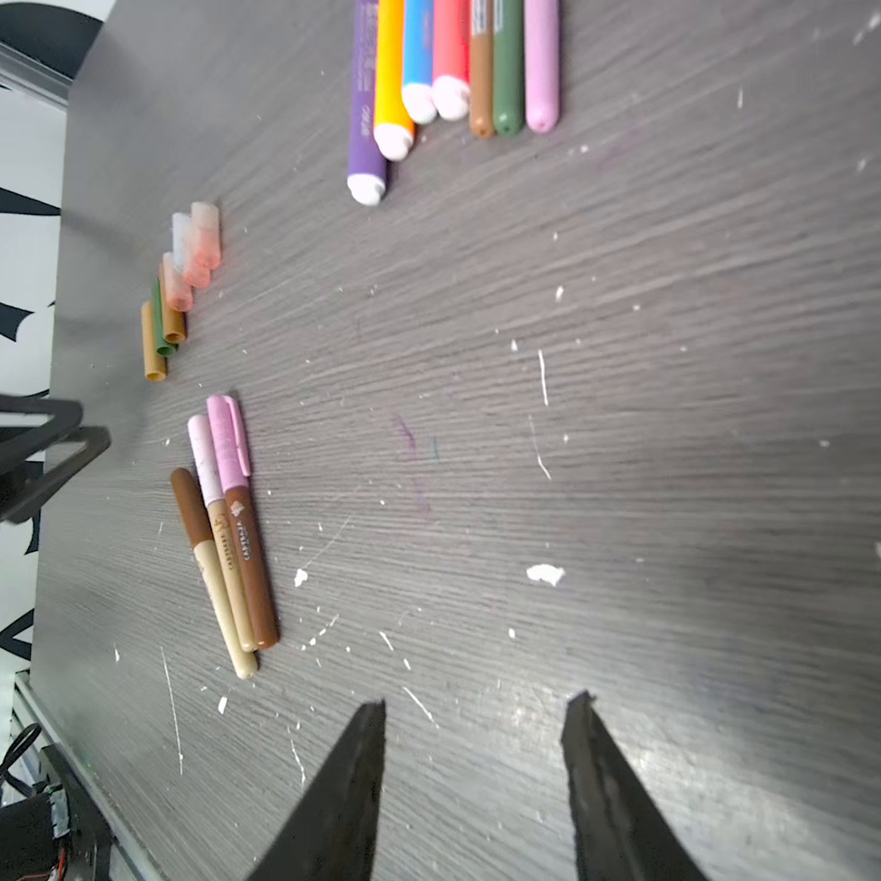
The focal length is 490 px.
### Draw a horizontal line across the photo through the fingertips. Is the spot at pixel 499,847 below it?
yes

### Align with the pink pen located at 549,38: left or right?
right

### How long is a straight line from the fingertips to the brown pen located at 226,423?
approx. 24.1 cm

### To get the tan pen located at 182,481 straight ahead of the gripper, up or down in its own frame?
down

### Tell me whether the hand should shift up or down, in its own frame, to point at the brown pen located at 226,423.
down

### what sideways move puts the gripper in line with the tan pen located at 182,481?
18.3 cm to the left

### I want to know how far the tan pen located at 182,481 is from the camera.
approx. 31.1 cm

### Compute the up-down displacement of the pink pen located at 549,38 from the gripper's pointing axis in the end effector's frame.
12.4 cm up

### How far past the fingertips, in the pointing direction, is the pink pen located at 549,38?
approx. 13.0 cm

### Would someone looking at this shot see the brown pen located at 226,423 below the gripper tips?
no

